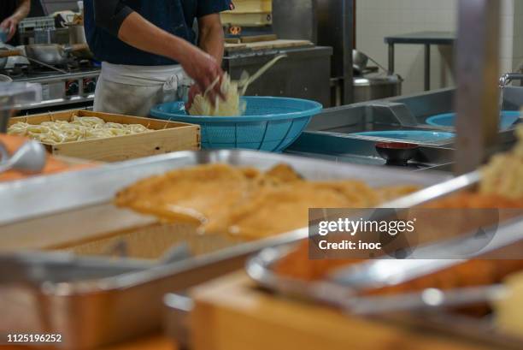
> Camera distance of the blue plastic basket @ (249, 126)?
around 378.2 cm
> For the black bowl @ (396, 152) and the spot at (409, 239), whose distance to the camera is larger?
the black bowl @ (396, 152)
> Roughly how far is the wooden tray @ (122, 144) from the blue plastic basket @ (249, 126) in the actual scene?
around 39.5 cm
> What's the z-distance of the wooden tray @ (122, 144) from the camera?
around 359.8 cm
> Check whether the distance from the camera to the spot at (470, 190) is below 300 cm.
yes
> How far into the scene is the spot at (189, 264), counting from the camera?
around 232.5 cm
